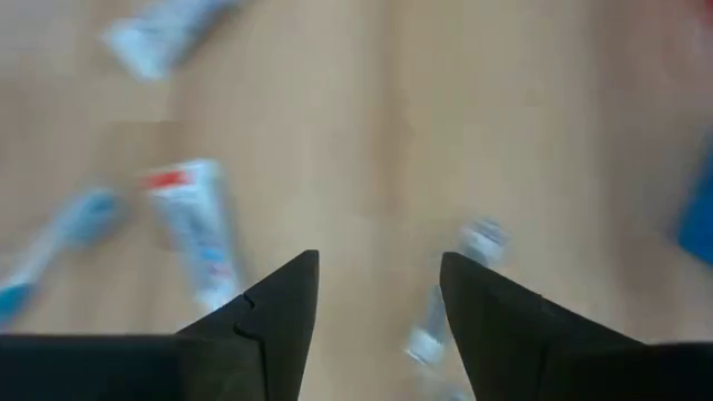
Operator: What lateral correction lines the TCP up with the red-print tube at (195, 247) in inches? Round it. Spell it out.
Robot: left four inches
